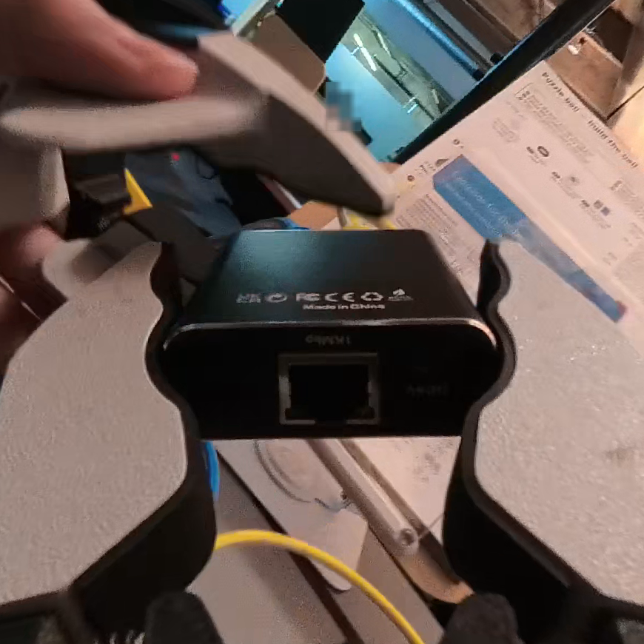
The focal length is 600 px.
* **excess range of the spot at (180, 78) relative to the spot at (111, 617) (centimetres):** 5
* **d(the spot at (180, 78), the spot at (1, 313)) (centimetres):** 9
* **nearest to cam (the spot at (1, 313)|the spot at (250, 86)):** spot at (250, 86)
* **farther from camera (the spot at (81, 266) vs the spot at (92, 15)):** spot at (81, 266)
* **the spot at (359, 295) observed depth (centimetres):** 10
